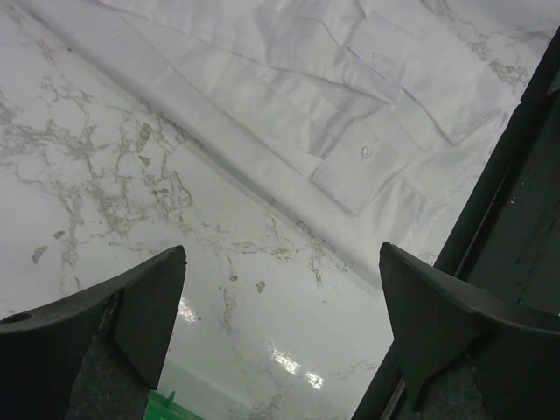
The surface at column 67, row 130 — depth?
28.8 cm
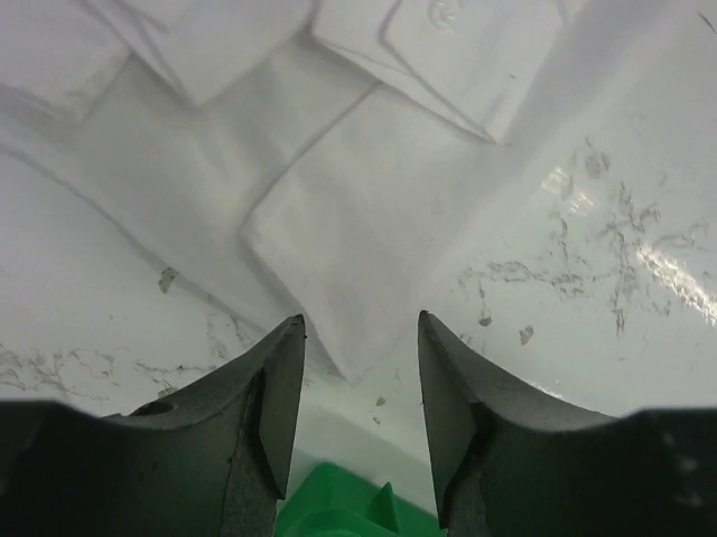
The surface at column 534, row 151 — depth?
19.9 cm
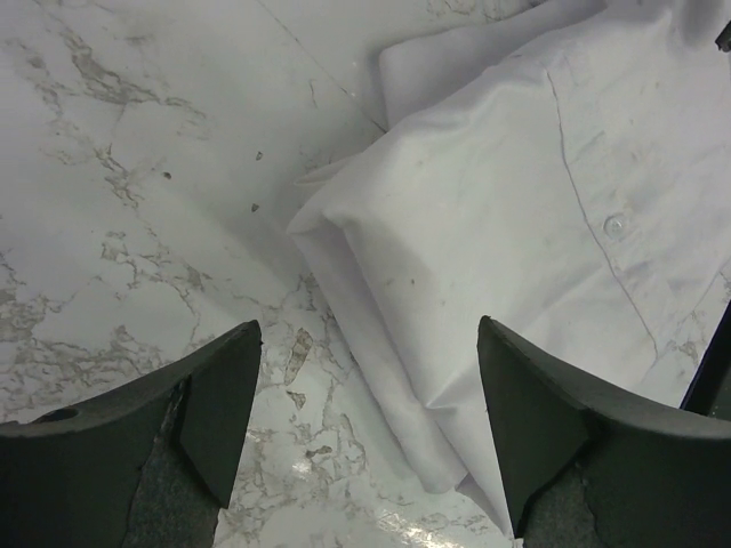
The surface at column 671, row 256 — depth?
25.5 cm
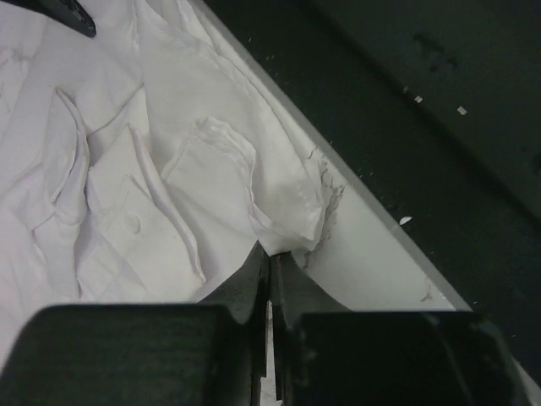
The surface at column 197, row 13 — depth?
17.7 cm
